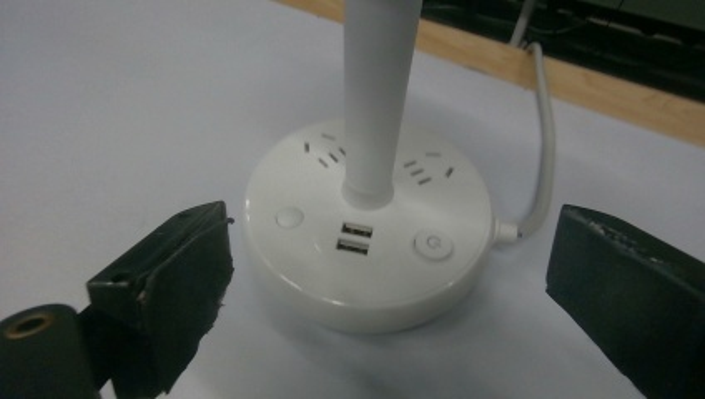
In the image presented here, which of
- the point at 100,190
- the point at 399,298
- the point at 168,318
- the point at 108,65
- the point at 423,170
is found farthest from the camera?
the point at 108,65

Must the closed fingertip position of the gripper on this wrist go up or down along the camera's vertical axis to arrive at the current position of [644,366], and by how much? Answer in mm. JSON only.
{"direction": "down", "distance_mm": 25}

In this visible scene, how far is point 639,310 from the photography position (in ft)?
0.219

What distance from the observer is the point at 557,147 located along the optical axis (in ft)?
0.784

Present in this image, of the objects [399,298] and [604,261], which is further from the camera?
[399,298]

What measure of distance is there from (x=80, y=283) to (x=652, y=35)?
2135mm

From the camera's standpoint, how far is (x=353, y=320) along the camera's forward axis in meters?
0.141

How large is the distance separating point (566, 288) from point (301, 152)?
0.136 meters

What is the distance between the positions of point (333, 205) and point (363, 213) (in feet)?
0.047

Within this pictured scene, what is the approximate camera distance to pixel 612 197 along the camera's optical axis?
0.699ft

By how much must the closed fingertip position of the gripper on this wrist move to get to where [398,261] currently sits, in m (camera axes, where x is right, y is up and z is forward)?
(0.010, -0.019, 0.035)

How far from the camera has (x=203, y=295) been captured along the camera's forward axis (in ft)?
0.256

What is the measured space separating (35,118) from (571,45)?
1.932m

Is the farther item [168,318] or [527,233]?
[527,233]

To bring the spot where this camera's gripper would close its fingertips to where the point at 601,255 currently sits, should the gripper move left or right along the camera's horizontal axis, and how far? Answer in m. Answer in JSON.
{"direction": "right", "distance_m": 0.043}

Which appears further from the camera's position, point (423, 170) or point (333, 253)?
point (423, 170)

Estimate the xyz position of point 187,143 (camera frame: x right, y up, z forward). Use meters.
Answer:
(-0.106, 0.036, 0.232)

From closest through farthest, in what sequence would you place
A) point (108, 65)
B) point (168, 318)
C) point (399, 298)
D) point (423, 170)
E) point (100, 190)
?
point (168, 318) < point (399, 298) < point (423, 170) < point (100, 190) < point (108, 65)

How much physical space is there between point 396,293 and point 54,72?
1.040ft

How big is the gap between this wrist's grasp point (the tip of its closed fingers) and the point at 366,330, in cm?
5.6

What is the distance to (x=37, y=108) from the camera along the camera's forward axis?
251 millimetres

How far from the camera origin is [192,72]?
28.3 cm

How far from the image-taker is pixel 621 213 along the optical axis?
0.206 m

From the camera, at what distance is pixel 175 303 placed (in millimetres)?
68

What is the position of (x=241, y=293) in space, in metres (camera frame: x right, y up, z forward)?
(-0.052, -0.044, 0.169)

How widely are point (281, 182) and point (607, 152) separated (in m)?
0.214

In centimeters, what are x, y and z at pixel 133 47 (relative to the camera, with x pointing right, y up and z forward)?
(-18.5, 12.9, 30.5)
